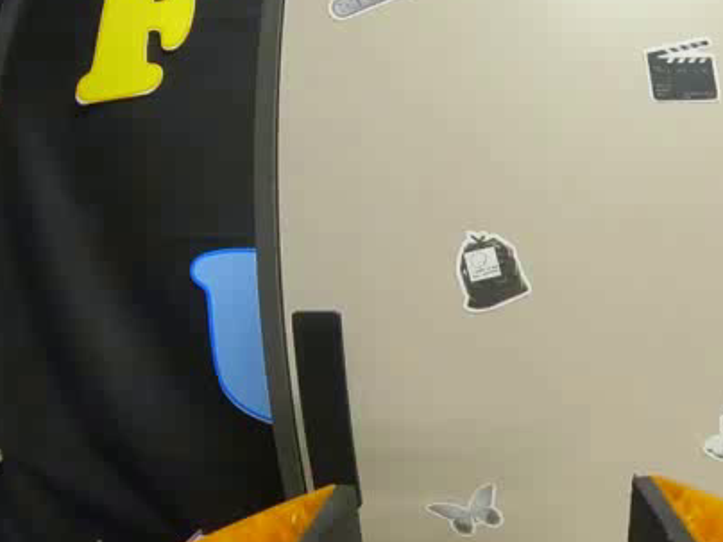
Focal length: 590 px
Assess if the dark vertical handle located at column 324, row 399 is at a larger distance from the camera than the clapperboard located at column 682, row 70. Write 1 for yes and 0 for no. 1
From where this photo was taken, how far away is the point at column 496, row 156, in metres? 0.349 m
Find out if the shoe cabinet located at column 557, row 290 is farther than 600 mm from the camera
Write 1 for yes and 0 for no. 0
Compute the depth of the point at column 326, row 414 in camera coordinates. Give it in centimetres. 38.6 cm
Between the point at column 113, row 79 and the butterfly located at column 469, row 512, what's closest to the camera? the butterfly located at column 469, row 512
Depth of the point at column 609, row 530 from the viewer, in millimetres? 343 mm
